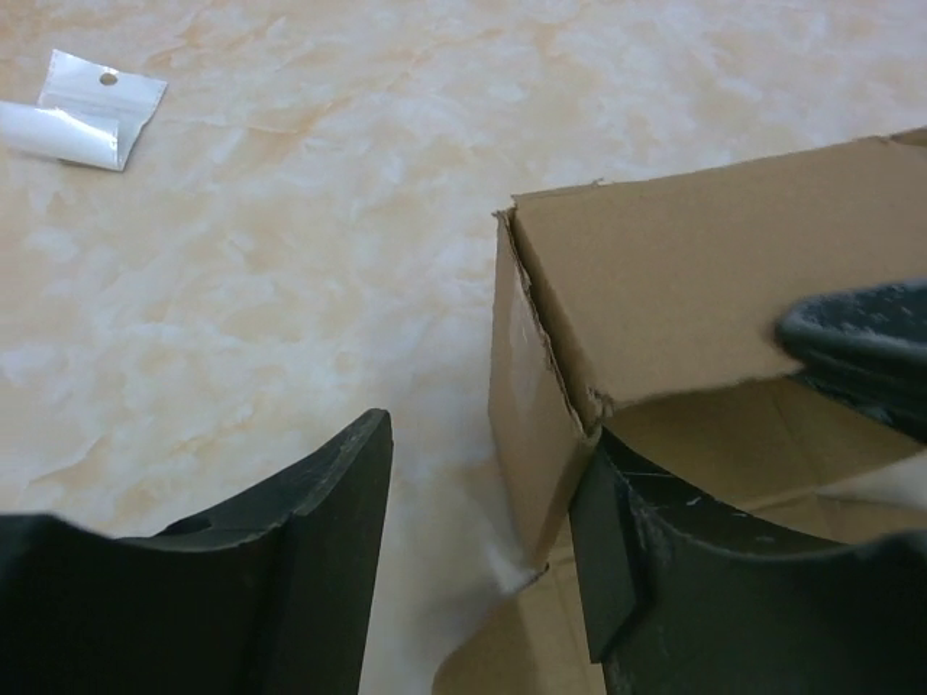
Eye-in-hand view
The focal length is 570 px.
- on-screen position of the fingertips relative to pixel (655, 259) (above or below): below
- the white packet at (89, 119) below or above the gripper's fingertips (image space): above
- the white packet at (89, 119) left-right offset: 7.0 inches left
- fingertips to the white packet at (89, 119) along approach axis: 6.3 inches
